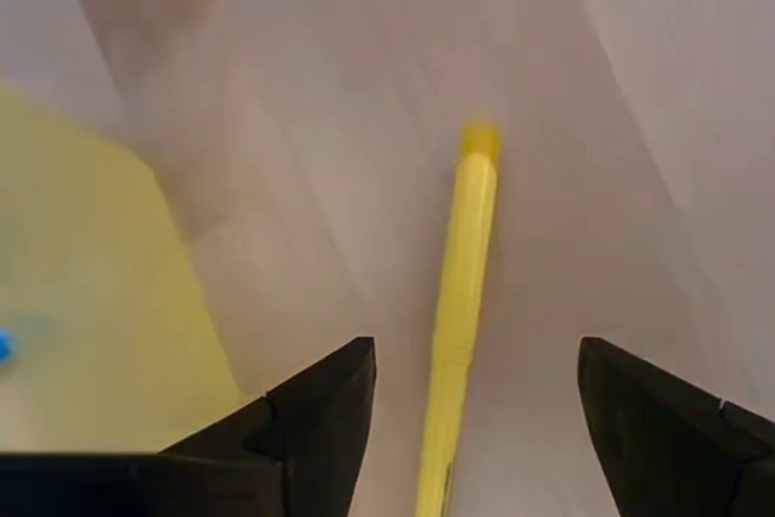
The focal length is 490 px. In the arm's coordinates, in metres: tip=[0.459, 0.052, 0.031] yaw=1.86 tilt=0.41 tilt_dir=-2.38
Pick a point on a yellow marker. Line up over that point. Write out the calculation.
Yellow marker: at (458, 298)
Going straight down, the gripper lands at: (494, 339)
Offset right in the image ~ -0.009 m
Offset up in the image ~ 0.013 m
Image right, in the arm's axes = (cos(yaw), sin(yaw)) = (cos(1.86), sin(1.86)) = (-0.285, 0.958)
Image up, in the arm's axes = (-sin(yaw), cos(yaw)) = (-0.958, -0.285)
Move = offset right * image right + offset up * image up = -0.009 * (-0.285, 0.958) + 0.013 * (-0.958, -0.285) = (-0.010, -0.012) m
Goal = tip + move = (0.459, 0.052) + (-0.010, -0.012) = (0.449, 0.040) m
Distance to move = sqrt((-0.010)**2 + (-0.012)**2) = 0.016 m
Lined up before the move (within 0.02 m)? 0.016 < 0.02, so yes
